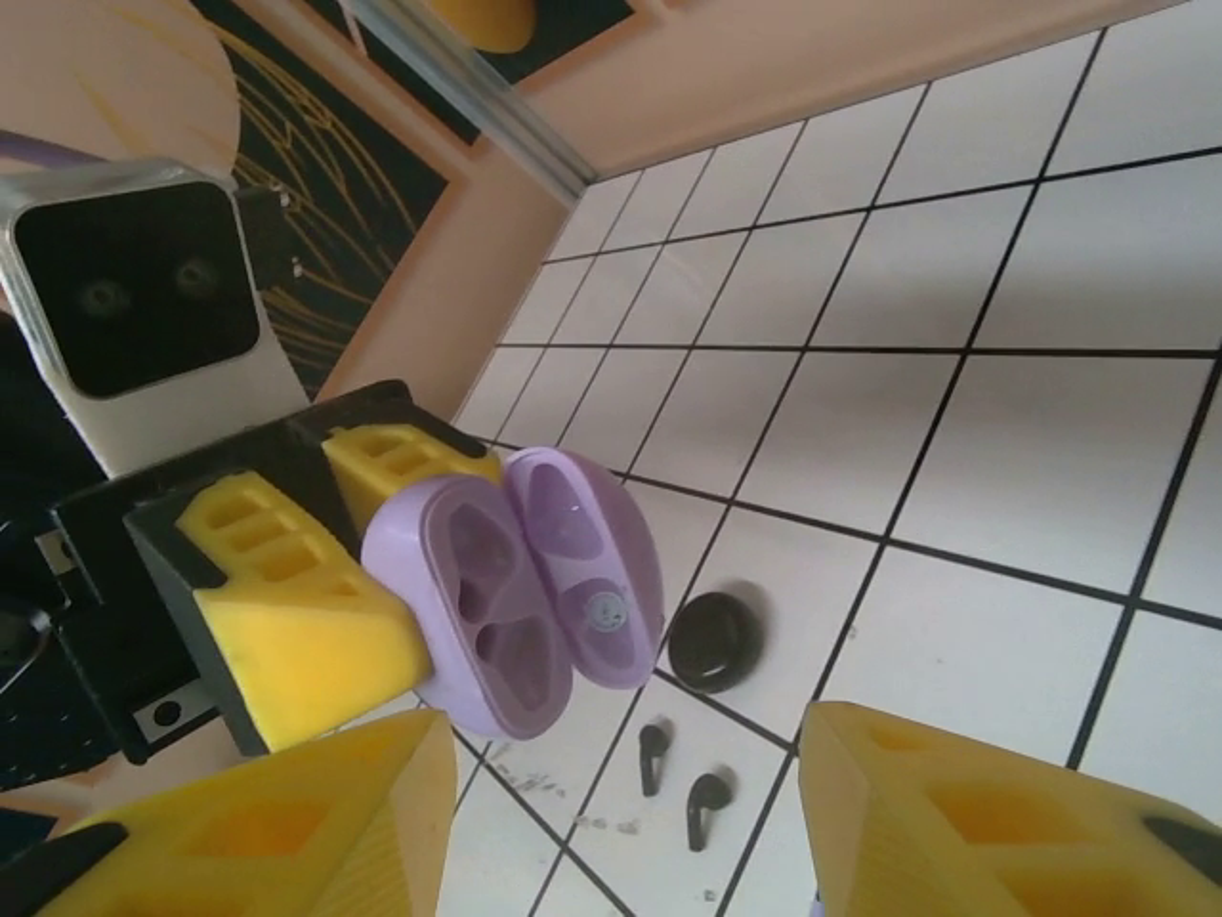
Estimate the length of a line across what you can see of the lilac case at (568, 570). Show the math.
Physical size ~ 4.4 cm
Opposite edges: (422, 632), (649, 536)
Apparent size = sqrt((649 - 422)**2 + (632 - 536)**2) = 246 px
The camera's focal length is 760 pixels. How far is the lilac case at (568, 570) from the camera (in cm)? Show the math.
Depth = focal length * physical size / apparent size = 760 * 4.4 / 246 = 13.6 cm
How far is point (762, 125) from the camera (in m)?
0.601
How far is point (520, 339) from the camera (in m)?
0.731
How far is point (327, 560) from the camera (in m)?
0.137
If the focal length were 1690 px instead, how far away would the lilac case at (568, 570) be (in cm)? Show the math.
Depth = focal length * physical size / apparent size = 1690 * 4.4 / 246 = 30.2 cm
